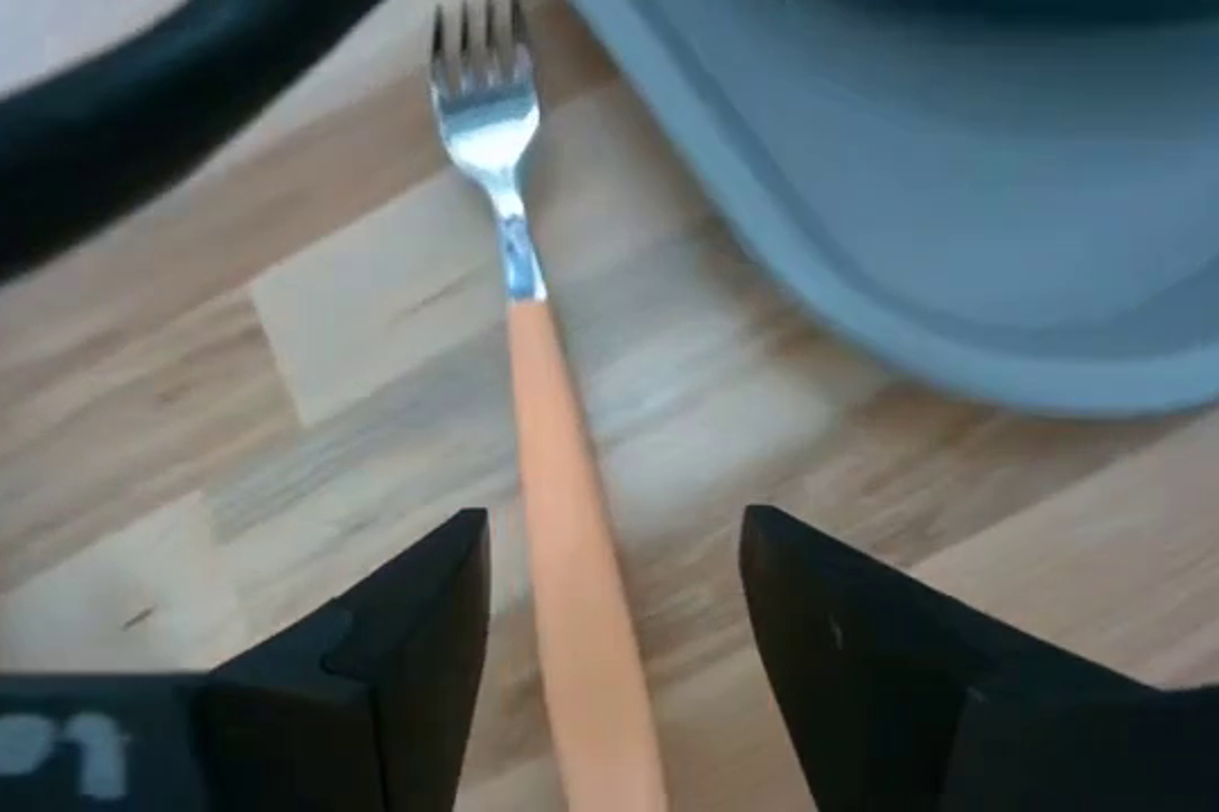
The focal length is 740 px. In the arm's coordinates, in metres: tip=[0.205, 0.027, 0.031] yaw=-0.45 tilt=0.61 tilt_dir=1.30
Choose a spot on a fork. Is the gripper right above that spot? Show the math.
Fork: at (484, 68)
Going straight down, the gripper lands at: (633, 560)
Offset right in the picture ≈ -0.035 m
Offset up in the picture ≈ 0.122 m
Picture right, in the arm's axes = (cos(yaw), sin(yaw)) = (cos(-0.45), sin(-0.45)) = (0.900, -0.435)
Picture up, in the arm's axes = (-sin(yaw), cos(yaw)) = (0.435, 0.900)
Move = offset right × picture right + offset up × picture up = -0.035 × (0.900, -0.435) + 0.122 × (0.435, 0.900) = (0.022, 0.125) m
Target = tip + move = (0.205, 0.027) + (0.022, 0.125) = (0.227, 0.152) m
Length of the move = √(0.022² + 0.125²) = 0.127 m
Lined up (within 0.02 m)? 0.127 ≥ 0.02, so no
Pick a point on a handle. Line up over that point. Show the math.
Handle: at (599, 702)
Going straight down, the gripper lands at: (633, 560)
Offset right in the picture ≈ -0.007 m
Offset up in the picture ≈ -0.027 m
Picture right, in the arm's axes = (cos(yaw), sin(yaw)) = (cos(-0.45), sin(-0.45)) = (0.900, -0.435)
Picture up, in the arm's axes = (-sin(yaw), cos(yaw)) = (0.435, 0.900)
Move = offset right × picture right + offset up × picture up = -0.007 × (0.900, -0.435) + (-0.027) × (0.435, 0.900) = (-0.018, -0.021) m
Target = tip + move = (0.205, 0.027) + (-0.018, -0.021) = (0.187, 0.006) m
Length of the move = √((-0.018)² + (-0.021)²) = 0.028 m
Lined up already (within 0.02 m)? 0.028 ≥ 0.02, so no
